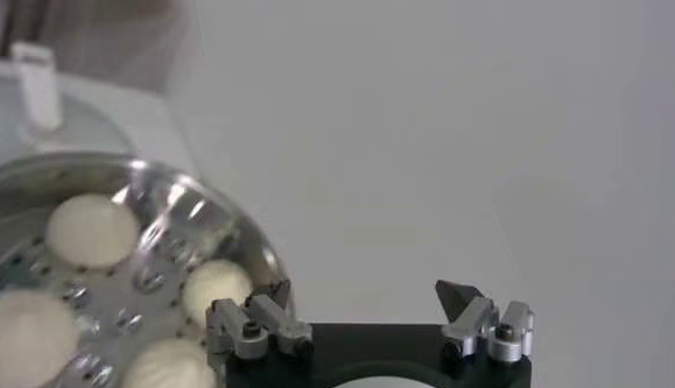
Which one is more distant from the lens: point (505, 167) or point (604, 160)? Answer in JSON. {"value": "point (505, 167)"}
Can you tell how far point (414, 2) is from the camera (cm)? A rough figure will do. Answer in JSON. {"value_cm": 50}
Could you estimate how far point (613, 203) is from the camera (cm)? A rough figure will do. Answer in JSON. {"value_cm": 37}
